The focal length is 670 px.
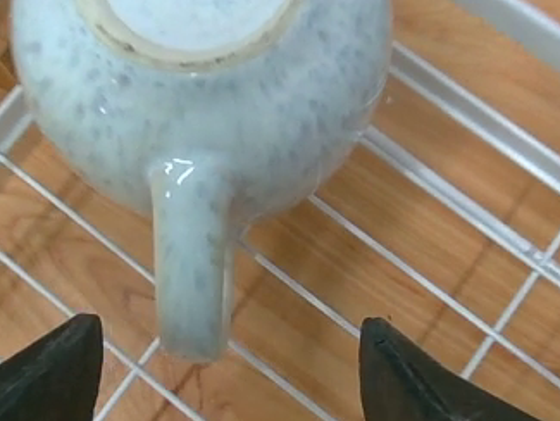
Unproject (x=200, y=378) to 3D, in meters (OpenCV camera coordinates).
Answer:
(-0.030, 0.064, 0.253)

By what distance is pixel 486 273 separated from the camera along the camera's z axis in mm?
264

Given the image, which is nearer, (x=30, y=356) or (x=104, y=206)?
(x=30, y=356)

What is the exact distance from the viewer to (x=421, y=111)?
0.280 metres

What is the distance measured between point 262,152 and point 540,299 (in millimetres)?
159

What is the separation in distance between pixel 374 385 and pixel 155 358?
0.466ft

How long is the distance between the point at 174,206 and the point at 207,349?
37 mm

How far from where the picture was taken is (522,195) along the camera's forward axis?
0.891 ft

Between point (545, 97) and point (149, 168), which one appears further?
point (545, 97)

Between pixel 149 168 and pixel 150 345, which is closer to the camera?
pixel 149 168

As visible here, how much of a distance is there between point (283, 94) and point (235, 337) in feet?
0.438

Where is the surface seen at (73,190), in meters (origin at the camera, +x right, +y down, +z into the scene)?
(-0.084, -0.008, 0.270)

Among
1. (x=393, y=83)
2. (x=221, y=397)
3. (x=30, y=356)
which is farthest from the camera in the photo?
(x=393, y=83)

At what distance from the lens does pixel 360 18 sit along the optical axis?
0.156m

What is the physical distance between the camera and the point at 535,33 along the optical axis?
171 millimetres

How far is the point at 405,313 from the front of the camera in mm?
260

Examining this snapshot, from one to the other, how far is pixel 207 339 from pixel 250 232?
0.110 m

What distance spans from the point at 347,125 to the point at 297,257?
0.112 m

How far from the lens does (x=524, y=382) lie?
0.254 m

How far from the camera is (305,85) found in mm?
149

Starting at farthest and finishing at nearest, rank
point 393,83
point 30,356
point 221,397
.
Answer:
point 393,83
point 221,397
point 30,356

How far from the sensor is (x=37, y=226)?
26.6 cm

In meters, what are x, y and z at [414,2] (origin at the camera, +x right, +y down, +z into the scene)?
(0.057, -0.088, 0.293)
